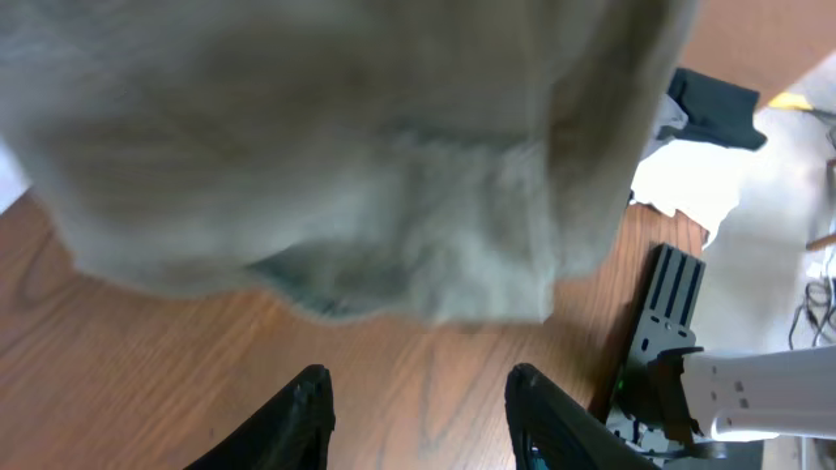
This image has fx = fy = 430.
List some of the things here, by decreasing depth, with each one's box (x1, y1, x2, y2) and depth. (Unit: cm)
black folded cloth: [667, 68, 767, 150], 63.5 cm
white cloth: [631, 140, 755, 247], 59.0 cm

